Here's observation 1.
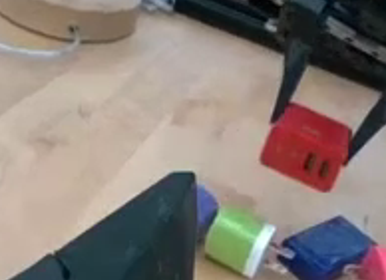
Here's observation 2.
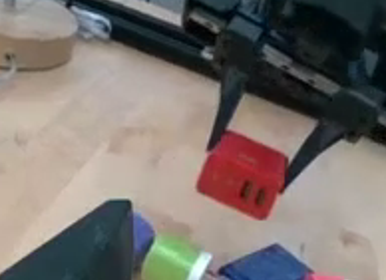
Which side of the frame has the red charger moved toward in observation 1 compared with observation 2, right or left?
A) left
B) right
B
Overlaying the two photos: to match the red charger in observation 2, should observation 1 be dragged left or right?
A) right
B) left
B
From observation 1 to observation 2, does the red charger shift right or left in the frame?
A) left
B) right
A
